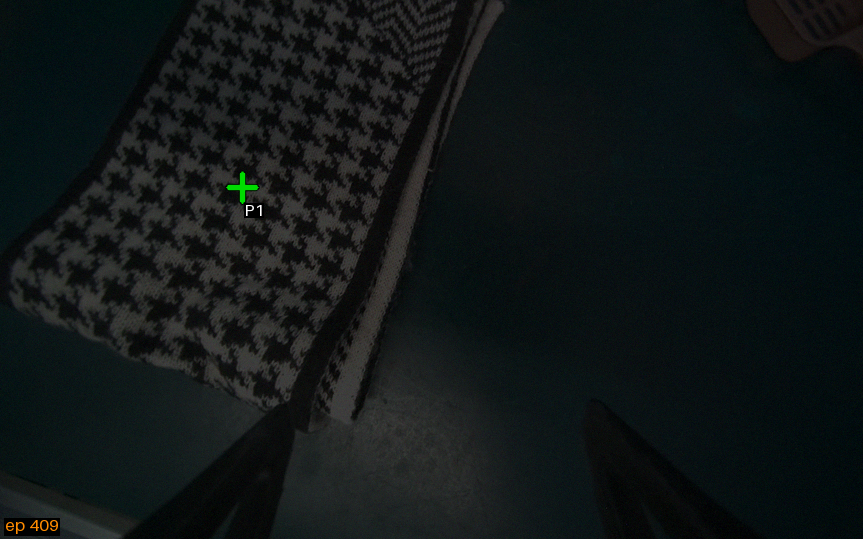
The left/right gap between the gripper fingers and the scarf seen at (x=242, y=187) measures 13.8 centimeters to the left.
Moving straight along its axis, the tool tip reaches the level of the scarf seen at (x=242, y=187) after 15.5 centimeters.
